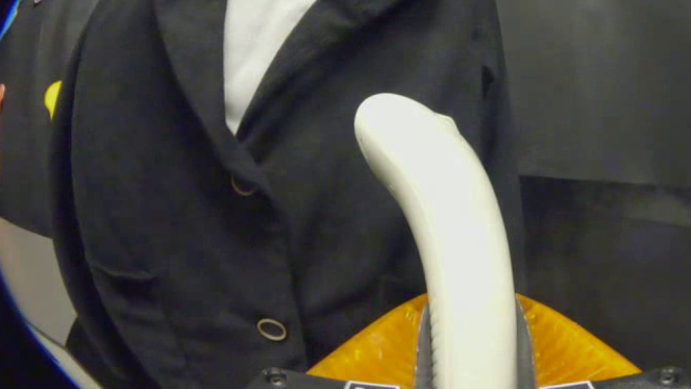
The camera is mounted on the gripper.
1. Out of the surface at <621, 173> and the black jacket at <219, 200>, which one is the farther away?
The farther one is the surface at <621, 173>.
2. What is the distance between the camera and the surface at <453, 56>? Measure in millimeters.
It's about 242mm away.
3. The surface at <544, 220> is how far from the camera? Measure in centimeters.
I'd estimate 39.1cm.
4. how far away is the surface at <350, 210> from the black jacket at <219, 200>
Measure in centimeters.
Estimated: 9.4cm.
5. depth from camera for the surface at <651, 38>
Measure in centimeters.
Estimated at 20.5cm.
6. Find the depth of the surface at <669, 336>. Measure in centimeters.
Roughly 22.4cm from the viewpoint.
